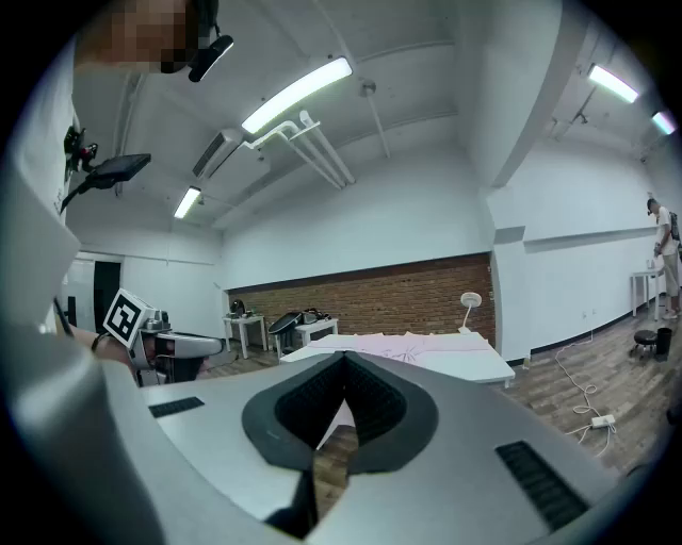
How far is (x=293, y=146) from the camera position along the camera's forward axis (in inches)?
58.18

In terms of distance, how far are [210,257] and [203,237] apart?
1.781 feet

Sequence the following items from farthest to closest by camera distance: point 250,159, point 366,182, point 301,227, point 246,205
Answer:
point 246,205
point 301,227
point 366,182
point 250,159

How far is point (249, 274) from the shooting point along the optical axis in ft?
10.366

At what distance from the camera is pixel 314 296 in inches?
102.29

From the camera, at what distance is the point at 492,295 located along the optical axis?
5.138 ft

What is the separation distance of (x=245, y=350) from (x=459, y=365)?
3.232 metres

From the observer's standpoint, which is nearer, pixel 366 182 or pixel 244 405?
pixel 244 405

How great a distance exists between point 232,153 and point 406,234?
7.539 feet

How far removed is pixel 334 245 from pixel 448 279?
5.340 feet

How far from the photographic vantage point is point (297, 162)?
7.020ft

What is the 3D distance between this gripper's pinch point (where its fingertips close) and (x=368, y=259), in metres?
2.071

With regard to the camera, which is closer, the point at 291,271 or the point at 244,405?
the point at 244,405

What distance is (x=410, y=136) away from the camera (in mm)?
1727

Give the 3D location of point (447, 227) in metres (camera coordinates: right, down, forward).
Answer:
(1.256, -0.593, 1.734)

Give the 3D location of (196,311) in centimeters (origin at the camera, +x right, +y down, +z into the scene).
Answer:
(-361.6, 88.0, 305.2)

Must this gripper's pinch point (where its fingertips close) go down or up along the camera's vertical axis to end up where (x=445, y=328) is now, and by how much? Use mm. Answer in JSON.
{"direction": "down", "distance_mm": 620}

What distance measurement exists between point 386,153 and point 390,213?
3.117ft

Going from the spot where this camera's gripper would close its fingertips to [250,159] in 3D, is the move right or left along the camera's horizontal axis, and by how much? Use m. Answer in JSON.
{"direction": "left", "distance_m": 1.093}

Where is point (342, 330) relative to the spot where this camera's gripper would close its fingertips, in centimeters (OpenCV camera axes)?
(-2.5, 78.7, 225.8)

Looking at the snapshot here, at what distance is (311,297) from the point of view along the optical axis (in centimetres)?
262.4

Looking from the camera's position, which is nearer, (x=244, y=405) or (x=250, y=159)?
(x=244, y=405)

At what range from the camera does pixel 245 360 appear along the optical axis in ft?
7.977

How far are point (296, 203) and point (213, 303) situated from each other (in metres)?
3.345

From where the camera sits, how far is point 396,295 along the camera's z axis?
2071 mm

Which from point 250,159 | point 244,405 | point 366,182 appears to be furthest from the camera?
point 366,182

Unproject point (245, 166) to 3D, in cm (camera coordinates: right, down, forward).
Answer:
(-121.8, -134.2, 156.7)
